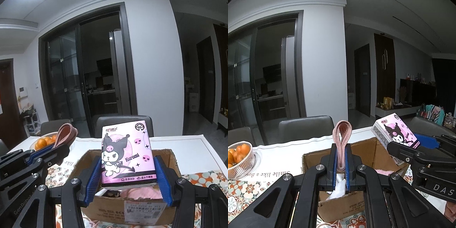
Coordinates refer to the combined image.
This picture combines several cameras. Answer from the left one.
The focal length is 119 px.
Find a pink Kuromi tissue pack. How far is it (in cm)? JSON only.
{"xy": [127, 154], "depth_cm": 11.1}
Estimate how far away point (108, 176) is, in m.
0.102
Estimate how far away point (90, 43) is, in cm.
264.9
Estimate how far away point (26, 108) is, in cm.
156.2
